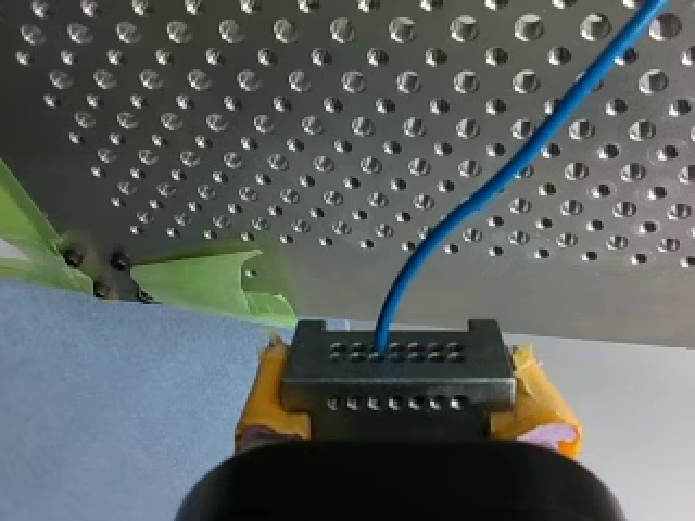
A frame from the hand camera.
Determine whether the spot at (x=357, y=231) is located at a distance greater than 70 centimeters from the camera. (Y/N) N.
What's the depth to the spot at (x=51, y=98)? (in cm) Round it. 28 centimeters.
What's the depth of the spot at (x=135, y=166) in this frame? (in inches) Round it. 12 inches.
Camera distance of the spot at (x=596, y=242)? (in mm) 275 millimeters.
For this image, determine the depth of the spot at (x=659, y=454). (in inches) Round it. 20 inches.
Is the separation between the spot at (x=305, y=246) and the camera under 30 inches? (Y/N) Y.
